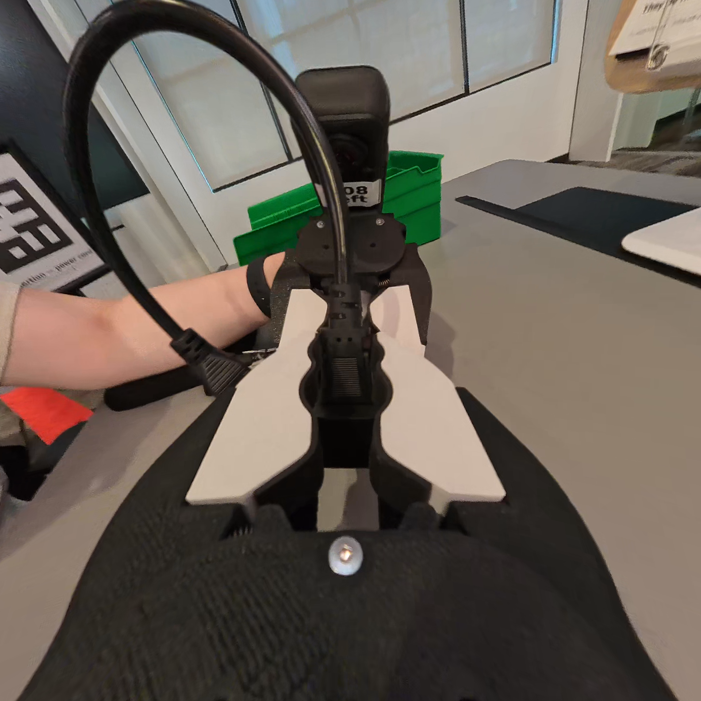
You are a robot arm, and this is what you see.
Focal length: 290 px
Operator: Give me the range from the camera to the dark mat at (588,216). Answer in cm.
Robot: 35.1
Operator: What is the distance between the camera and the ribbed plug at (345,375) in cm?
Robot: 13.0
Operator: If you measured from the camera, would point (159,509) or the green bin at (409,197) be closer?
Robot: point (159,509)
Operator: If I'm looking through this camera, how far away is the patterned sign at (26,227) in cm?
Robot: 67.0
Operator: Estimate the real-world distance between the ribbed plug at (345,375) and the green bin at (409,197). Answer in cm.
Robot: 33.6
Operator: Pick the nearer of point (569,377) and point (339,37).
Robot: point (569,377)
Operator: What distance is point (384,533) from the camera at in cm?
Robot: 5.4
